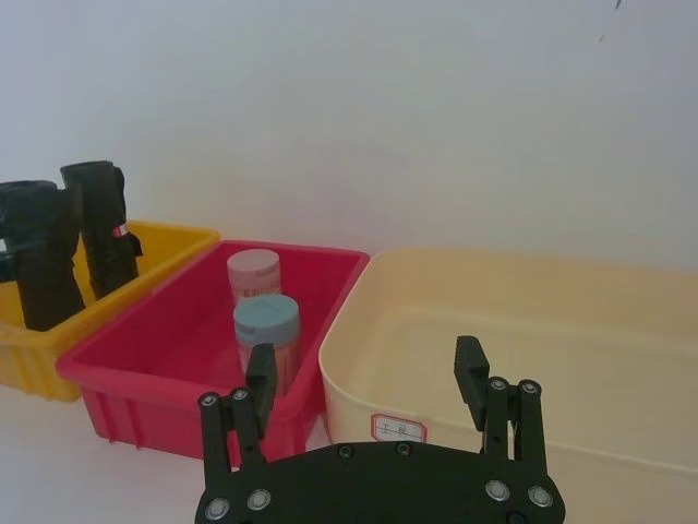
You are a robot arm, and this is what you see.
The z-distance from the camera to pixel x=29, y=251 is 34.0 cm.
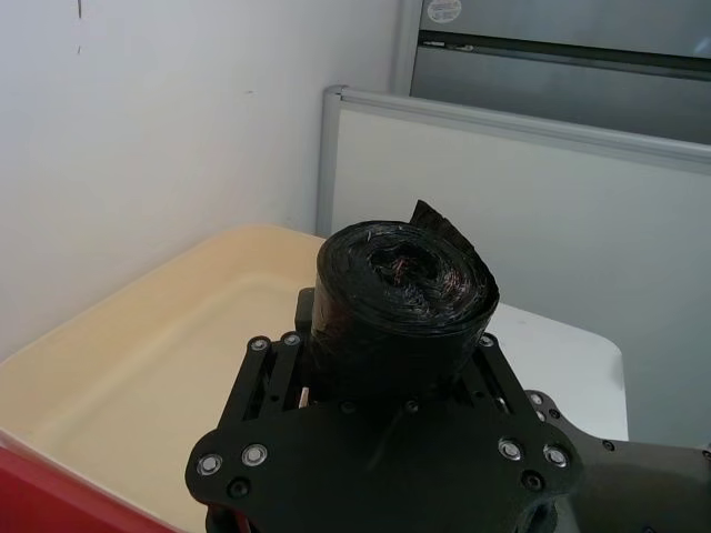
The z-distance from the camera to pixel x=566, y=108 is 81.8 cm.
